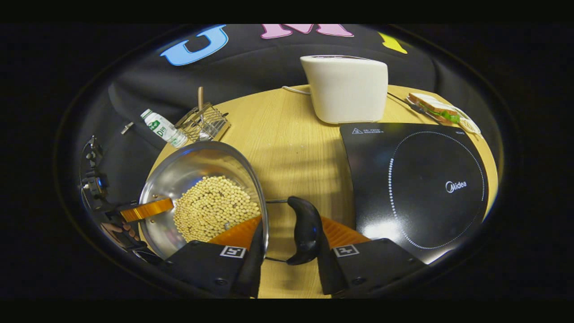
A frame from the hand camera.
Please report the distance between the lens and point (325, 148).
20.4 cm.
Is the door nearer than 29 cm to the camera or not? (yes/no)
Not in frame.
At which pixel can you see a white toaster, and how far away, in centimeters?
(345, 87), 14.5 cm
